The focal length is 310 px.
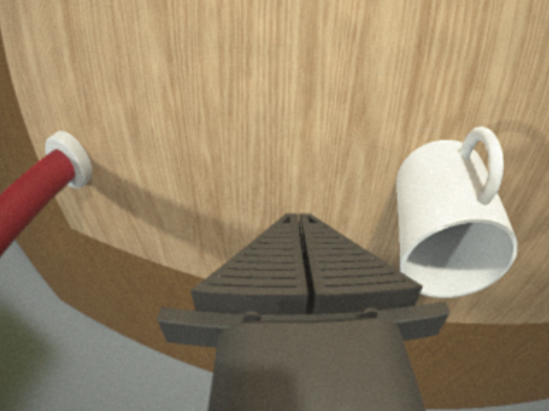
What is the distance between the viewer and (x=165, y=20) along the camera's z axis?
229mm

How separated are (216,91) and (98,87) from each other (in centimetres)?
15.6

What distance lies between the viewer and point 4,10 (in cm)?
25.5

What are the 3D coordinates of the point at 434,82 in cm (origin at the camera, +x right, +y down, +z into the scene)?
(12.6, -9.3, 20.6)

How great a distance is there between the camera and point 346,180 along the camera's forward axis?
0.953 feet

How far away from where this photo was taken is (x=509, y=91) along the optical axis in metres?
0.188

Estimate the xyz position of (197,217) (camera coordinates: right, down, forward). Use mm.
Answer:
(-97, 17, 389)

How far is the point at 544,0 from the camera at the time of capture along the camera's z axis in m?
0.131

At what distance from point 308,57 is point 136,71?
0.577ft

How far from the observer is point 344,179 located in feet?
0.953

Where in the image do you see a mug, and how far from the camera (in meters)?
(450, 200), 0.183 meters

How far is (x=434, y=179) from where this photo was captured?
206 mm

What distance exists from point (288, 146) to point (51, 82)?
12.89 inches

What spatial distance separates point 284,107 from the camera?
0.844 ft
